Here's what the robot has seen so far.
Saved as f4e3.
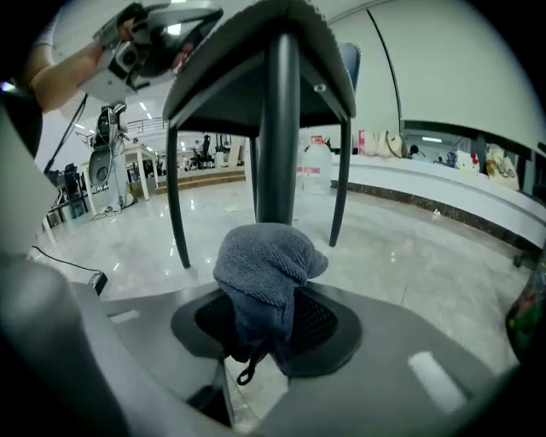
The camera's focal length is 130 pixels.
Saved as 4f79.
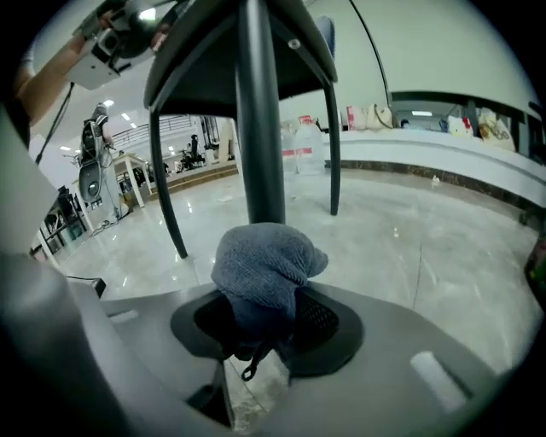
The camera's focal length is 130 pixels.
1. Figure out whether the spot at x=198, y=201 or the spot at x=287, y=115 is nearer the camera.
the spot at x=198, y=201
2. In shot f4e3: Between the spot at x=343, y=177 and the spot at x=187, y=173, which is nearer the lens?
the spot at x=343, y=177
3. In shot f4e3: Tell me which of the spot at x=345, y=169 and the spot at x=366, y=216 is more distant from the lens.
the spot at x=366, y=216
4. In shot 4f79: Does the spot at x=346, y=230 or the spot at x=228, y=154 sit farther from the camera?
the spot at x=228, y=154
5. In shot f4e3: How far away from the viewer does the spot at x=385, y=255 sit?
~33.6 centimetres
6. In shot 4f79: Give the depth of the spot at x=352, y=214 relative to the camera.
~38.6 centimetres
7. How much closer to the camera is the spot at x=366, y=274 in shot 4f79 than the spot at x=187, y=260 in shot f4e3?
15.1 centimetres
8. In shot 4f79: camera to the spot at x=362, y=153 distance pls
~103.5 centimetres
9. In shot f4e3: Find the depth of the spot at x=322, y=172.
~107.7 centimetres
